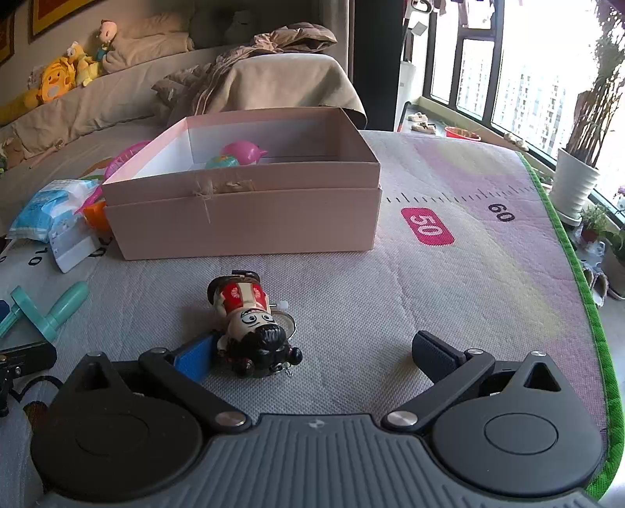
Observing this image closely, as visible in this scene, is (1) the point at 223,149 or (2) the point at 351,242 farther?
(1) the point at 223,149

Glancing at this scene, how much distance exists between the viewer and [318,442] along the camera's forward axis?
0.047 metres

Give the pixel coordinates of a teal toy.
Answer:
(221, 161)

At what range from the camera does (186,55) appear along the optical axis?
36.61 inches

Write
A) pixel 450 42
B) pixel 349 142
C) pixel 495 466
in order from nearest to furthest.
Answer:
pixel 495 466, pixel 349 142, pixel 450 42

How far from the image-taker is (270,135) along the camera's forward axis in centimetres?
31.8

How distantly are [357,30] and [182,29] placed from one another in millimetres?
795

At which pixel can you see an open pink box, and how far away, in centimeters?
[242, 203], 17.5 centimeters

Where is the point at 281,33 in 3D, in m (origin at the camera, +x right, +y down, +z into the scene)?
(-0.103, -0.682, 0.659)

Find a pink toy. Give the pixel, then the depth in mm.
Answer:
(244, 151), 292 mm

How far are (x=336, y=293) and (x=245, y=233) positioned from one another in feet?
0.235

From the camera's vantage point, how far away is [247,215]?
182mm

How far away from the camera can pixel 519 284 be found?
183mm

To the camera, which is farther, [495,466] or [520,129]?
[520,129]

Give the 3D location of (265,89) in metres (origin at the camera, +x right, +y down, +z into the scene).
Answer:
(-0.115, -0.401, 0.578)

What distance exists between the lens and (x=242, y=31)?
967mm

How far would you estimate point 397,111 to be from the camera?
123.5 centimetres

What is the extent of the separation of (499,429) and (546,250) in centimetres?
24.5

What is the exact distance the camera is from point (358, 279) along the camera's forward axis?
19.1 centimetres

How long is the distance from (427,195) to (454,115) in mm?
3064
